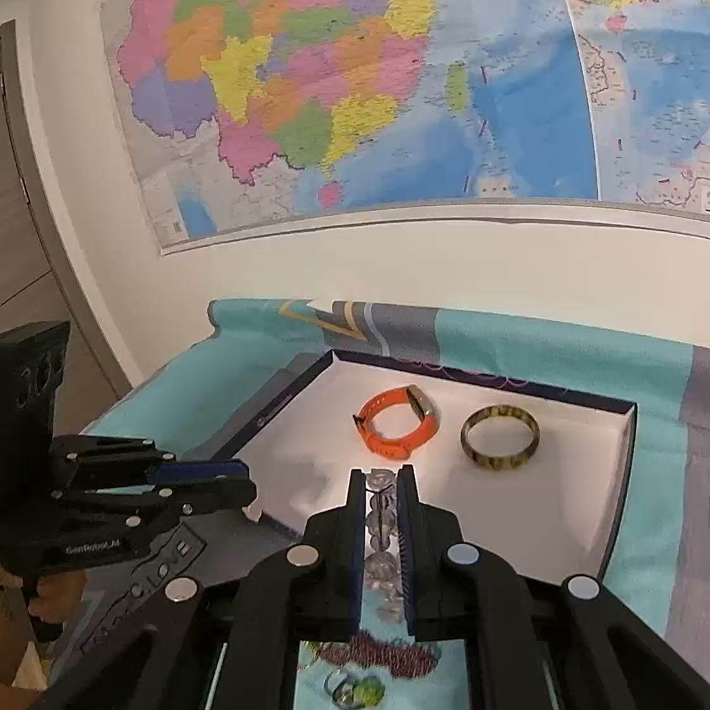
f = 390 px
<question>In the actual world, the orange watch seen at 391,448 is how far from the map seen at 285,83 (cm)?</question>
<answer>About 39.9 centimeters, straight-line.</answer>
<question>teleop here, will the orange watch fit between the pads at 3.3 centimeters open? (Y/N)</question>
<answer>N.</answer>
